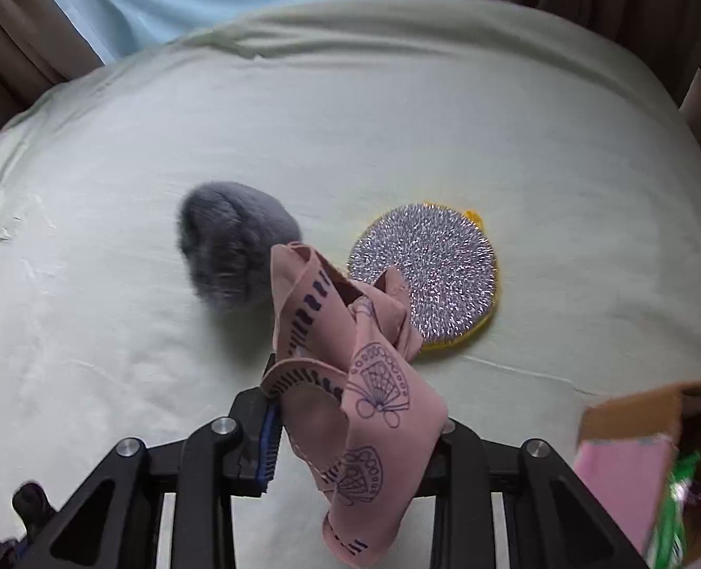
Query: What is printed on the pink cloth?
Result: dark fan-like designs and short stripes
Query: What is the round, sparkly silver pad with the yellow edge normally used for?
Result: It is normally used for scrubbing dishes or other surfaces clean.
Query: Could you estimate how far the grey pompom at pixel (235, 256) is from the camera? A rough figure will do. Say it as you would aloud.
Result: one hundred seventy millimetres
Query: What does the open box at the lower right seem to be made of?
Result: It seems to be made of brown cardboard.
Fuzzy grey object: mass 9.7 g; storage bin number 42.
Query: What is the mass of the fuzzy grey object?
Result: 9.7 g
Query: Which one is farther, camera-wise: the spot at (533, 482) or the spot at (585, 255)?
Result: the spot at (585, 255)
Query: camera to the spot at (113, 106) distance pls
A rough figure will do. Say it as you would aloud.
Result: three hundred seventy-two millimetres
